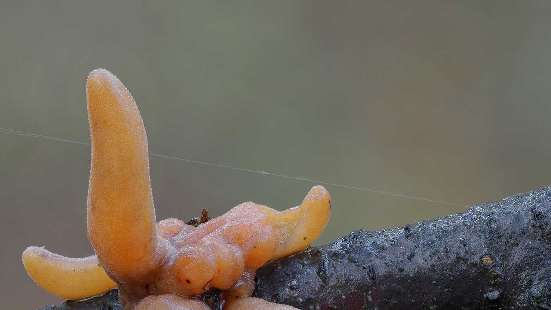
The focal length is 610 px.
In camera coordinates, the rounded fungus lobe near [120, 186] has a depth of 4.8 centimetres.
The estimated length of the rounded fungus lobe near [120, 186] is 1.8 centimetres.
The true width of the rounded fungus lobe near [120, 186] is 0.5 centimetres.
